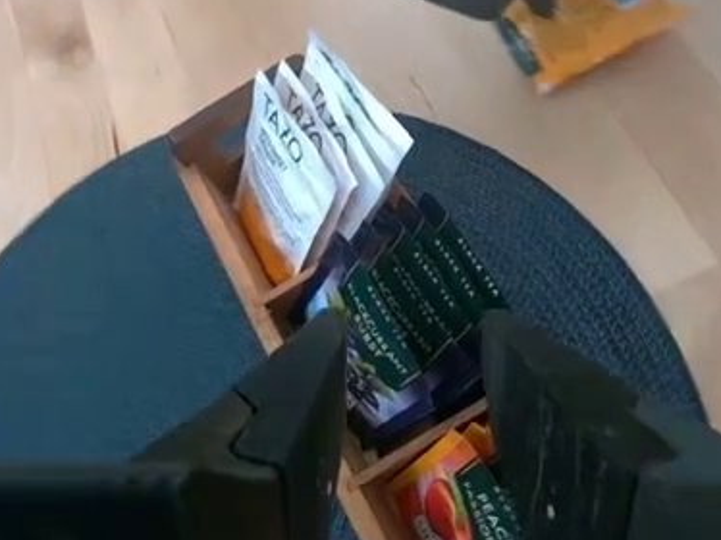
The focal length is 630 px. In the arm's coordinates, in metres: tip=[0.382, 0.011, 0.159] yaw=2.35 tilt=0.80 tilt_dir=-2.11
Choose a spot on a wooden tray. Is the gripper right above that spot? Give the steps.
Wooden tray: pixel (211, 161)
Where the gripper would land: (475, 426)
Gap right in the picture ≈ -0.109 m
Gap up in the picture ≈ 0.119 m
Picture right, in the arm's axes = (cos(yaw), sin(yaw)) = (cos(2.35), sin(2.35)) = (-0.703, 0.711)
Picture up, in the arm's axes = (-sin(yaw), cos(yaw)) = (-0.711, -0.703)
Move = gap right × picture right + gap up × picture up = -0.109 × (-0.703, 0.711) + 0.119 × (-0.711, -0.703) = (-0.008, -0.161) m
Target = tip + move = (0.382, 0.011) + (-0.008, -0.161) = (0.374, -0.150) m
Distance to move = √((-0.008)² + (-0.161)²) = 0.161 m
Lined up (within 0.02 m)? 0.161 ≥ 0.02, so no
